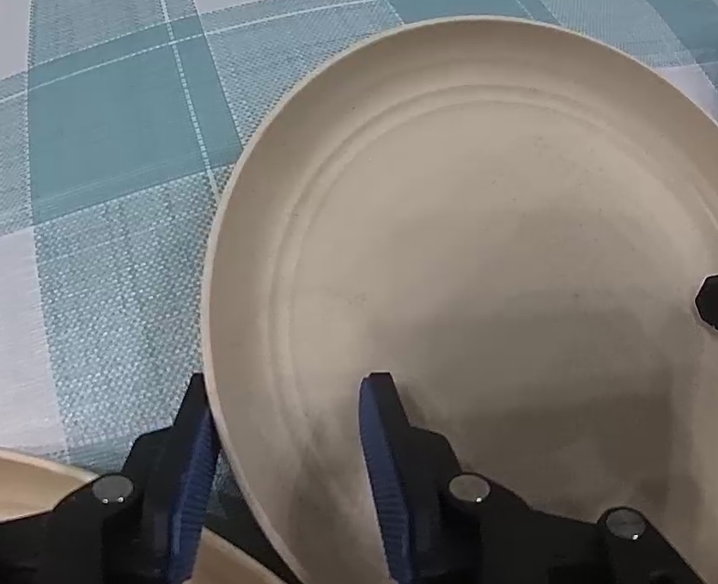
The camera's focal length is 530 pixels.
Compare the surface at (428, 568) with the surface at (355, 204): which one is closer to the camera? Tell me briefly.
The surface at (428, 568), by the look of it.
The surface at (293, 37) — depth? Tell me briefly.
Somewhere near 18.1 cm.
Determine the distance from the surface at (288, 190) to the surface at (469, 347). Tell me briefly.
Around 6.7 cm, point to point.
